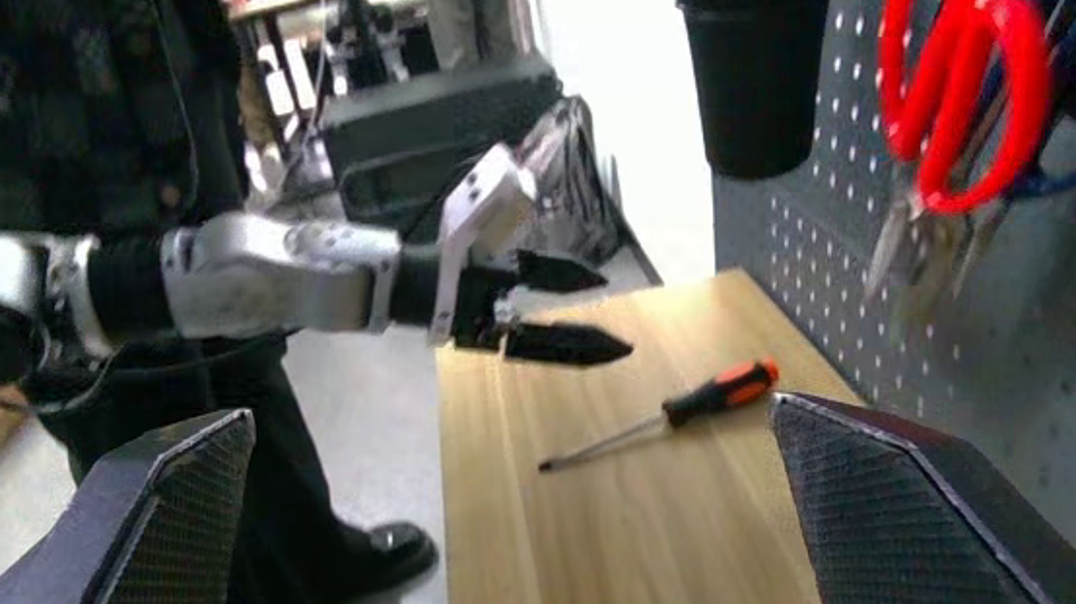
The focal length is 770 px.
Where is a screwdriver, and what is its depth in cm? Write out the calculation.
Position in the image: (737, 387)
Opposite edges: (539, 471), (777, 369)
Size in pixels = sqrt((777 - 539)^2 + (471 - 369)^2) = 259 px
True size: about 18.2 cm
Distance = focal length * true size / size in pixels = 770 * 18.2 / 259 = 54.1 cm
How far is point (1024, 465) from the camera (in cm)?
36.6
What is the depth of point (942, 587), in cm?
7.0
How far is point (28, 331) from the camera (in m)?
0.39
